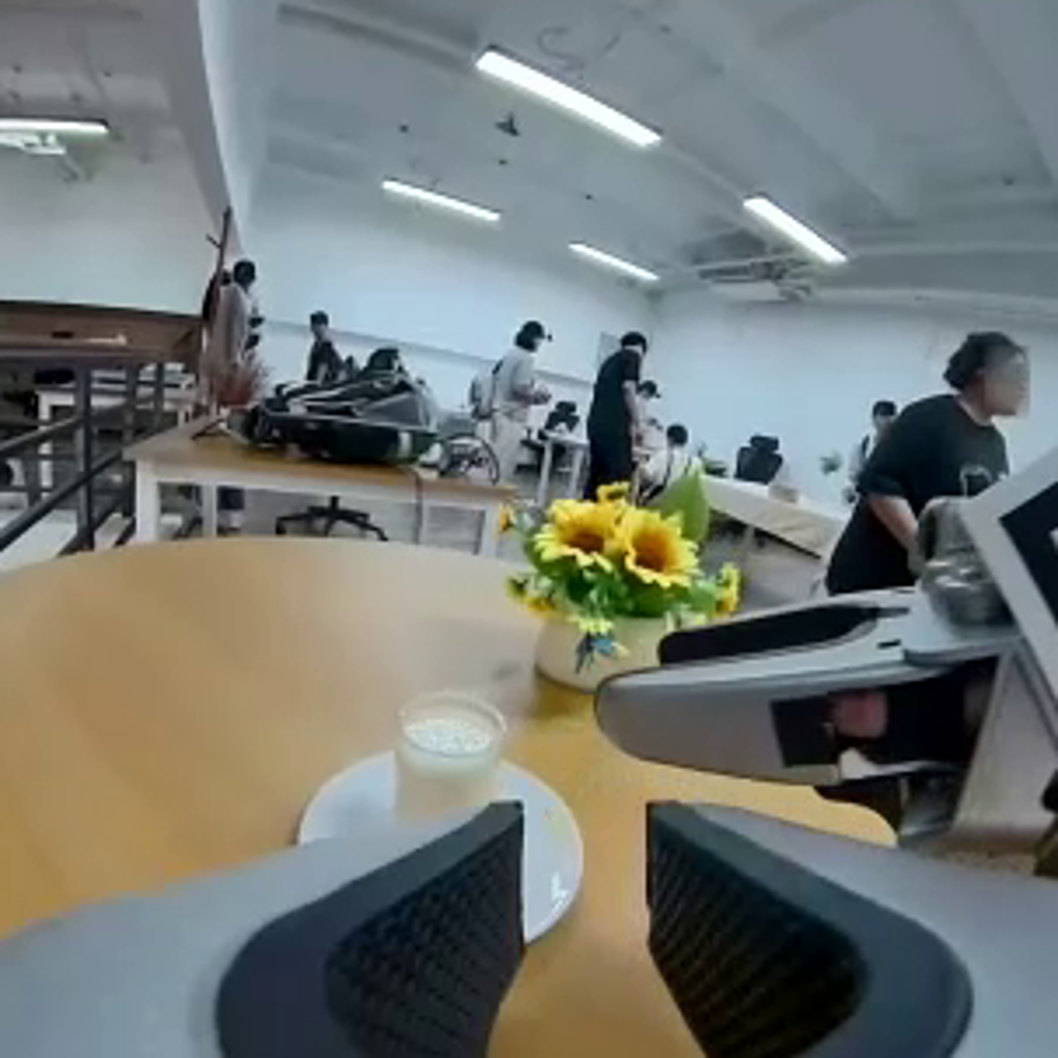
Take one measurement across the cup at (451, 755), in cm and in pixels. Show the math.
Physical size ≈ 5.2 cm
Endpoints: (396, 755), (501, 755)
Size in the image = 501 - 396 = 105 px
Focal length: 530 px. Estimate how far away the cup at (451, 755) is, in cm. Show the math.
Depth = focal length · physical size / size in the image = 530 · 5.2 / 105 = 26.2 cm
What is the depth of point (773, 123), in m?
3.409
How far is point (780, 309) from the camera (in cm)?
564.0
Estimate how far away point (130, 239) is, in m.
4.044
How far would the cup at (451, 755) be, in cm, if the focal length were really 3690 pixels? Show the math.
Depth = focal length · physical size / size in the image = 3690 · 5.2 / 105 = 182.7 cm
